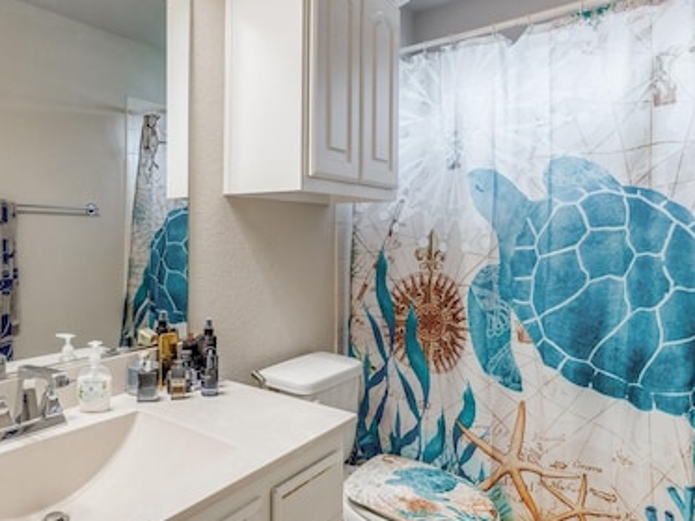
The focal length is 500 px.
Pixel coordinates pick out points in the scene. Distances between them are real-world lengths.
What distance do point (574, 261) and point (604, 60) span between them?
64cm

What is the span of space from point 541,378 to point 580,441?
0.21 m

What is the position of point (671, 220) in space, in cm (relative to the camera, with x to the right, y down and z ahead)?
(91, -12, 160)

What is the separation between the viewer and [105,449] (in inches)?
38.7

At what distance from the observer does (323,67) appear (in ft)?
4.32

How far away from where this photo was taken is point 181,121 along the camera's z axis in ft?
4.20

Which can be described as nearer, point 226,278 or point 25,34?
point 25,34

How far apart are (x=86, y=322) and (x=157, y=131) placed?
0.52 m

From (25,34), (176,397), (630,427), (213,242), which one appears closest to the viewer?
(25,34)

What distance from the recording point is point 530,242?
1.77 meters

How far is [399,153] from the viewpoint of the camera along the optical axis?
1.93m

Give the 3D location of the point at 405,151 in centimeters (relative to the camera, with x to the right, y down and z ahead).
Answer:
(21, -42, 195)

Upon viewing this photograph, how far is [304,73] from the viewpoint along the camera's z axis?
4.19ft

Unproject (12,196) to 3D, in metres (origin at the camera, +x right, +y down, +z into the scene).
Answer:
(-0.70, -0.13, 0.93)

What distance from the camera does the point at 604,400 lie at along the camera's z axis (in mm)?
1707

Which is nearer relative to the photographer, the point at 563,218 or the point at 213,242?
the point at 213,242

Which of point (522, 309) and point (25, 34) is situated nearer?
point (25, 34)

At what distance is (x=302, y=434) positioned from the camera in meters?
1.00

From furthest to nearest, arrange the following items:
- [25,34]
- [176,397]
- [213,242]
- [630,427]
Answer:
[630,427], [213,242], [176,397], [25,34]

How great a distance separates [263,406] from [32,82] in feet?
2.91

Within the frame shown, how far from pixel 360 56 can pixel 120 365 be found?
3.62 feet

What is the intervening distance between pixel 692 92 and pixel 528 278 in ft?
2.26

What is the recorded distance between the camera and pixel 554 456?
1784 millimetres
